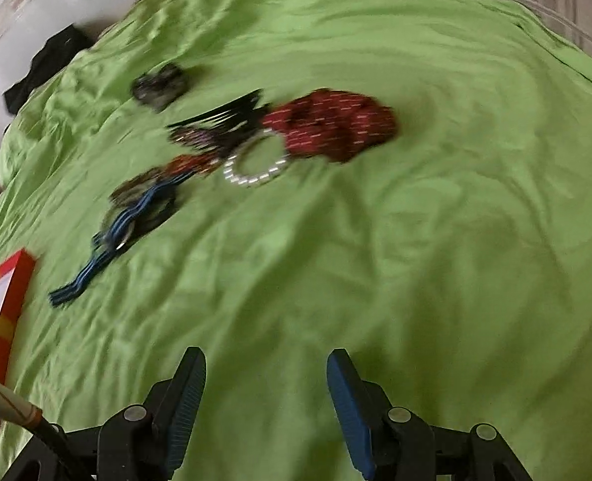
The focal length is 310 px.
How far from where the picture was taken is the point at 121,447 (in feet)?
0.17

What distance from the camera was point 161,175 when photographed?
0.29 meters

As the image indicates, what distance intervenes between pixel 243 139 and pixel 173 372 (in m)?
0.21

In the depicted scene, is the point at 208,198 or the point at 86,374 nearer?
the point at 86,374

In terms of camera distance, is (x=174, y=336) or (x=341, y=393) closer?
(x=341, y=393)

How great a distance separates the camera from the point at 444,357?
113mm

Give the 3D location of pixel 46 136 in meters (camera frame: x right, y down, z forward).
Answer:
(-0.561, -0.265, 0.497)

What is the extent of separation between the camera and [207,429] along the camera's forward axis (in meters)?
0.12

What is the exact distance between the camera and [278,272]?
0.553 ft

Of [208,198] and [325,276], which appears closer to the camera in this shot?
[325,276]

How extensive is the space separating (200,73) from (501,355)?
0.52 m

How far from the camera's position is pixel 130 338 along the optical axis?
0.18 meters

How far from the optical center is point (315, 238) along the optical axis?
0.582 feet

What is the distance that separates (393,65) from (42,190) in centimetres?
66.4

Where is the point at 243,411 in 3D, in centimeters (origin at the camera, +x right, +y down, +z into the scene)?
(-2.4, 8.1, 12.6)

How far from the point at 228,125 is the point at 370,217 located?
0.17 meters

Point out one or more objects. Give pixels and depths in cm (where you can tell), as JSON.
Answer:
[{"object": "dark scrunchie", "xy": [158, 83], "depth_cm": 39.6}, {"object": "blue strap", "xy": [122, 235], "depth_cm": 25.2}, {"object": "pearl bracelet", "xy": [252, 171]}, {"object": "red scrunchie", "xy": [331, 124], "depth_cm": 19.5}]

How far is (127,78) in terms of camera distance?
46.3 centimetres
